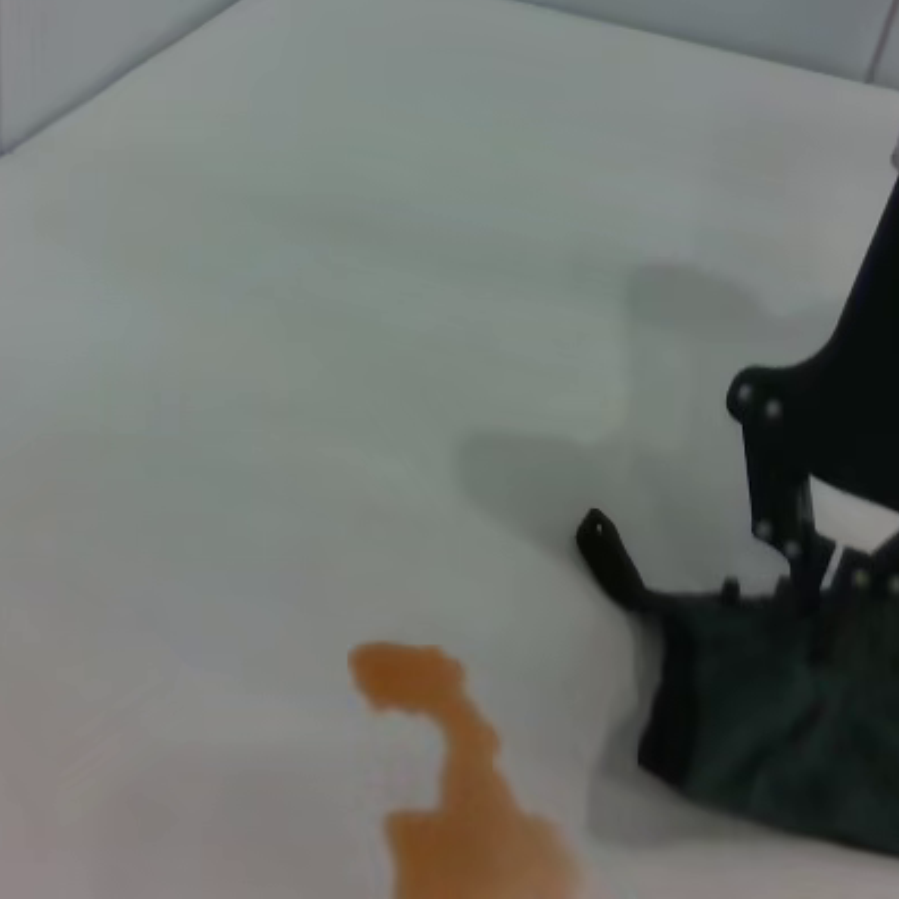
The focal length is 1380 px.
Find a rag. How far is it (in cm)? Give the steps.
Location: (816, 720)
Edge pixels: (741, 815), (794, 520)
Apparent span = √((794 - 741)² + (815 - 520)²) = 300 px
Physical span ≈ 9.0 cm
Distance = focal length · physical span / apparent span = 1380 · 9.0 / 300 = 41.4 cm
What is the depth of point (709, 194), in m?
0.75
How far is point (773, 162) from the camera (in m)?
0.79
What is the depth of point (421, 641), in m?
0.45
